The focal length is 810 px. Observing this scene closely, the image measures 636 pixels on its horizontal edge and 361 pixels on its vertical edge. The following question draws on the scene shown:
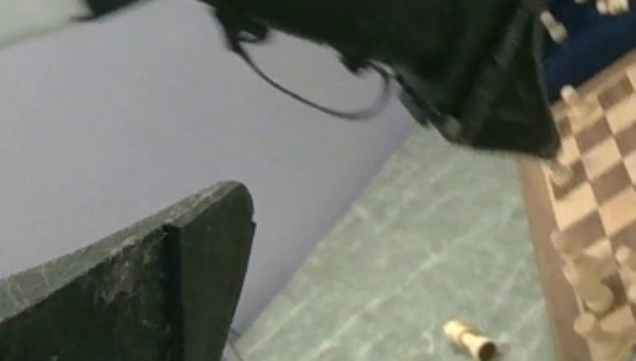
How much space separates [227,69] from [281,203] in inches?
5.83

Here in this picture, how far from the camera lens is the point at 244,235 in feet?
0.518

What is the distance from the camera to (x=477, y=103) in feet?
1.381

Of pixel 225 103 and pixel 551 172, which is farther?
pixel 225 103

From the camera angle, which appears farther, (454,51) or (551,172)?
(551,172)

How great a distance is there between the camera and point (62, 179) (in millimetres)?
796

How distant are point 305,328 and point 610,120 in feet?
1.130

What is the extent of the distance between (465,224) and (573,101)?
0.482ft

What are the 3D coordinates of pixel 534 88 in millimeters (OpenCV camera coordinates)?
(120, -51, 438)

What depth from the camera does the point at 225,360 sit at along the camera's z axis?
840 millimetres

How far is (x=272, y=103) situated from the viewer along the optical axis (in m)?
0.841

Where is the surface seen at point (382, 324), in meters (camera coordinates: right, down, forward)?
(0.056, 0.119, 0.689)

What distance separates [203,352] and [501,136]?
1.099ft

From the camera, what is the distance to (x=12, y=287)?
0.108 m

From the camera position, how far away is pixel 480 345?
568 millimetres

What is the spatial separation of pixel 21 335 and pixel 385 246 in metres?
0.675

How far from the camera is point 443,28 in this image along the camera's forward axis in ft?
1.316

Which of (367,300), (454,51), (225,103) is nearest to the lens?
(454,51)

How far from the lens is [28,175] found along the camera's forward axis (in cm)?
78.6

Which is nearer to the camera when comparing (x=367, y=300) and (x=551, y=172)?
(x=551, y=172)

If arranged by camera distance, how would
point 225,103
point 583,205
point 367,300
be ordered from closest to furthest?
point 583,205, point 367,300, point 225,103

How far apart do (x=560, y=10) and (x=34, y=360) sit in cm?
77.2

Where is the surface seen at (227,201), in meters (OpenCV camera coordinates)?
(-0.015, 0.003, 0.147)
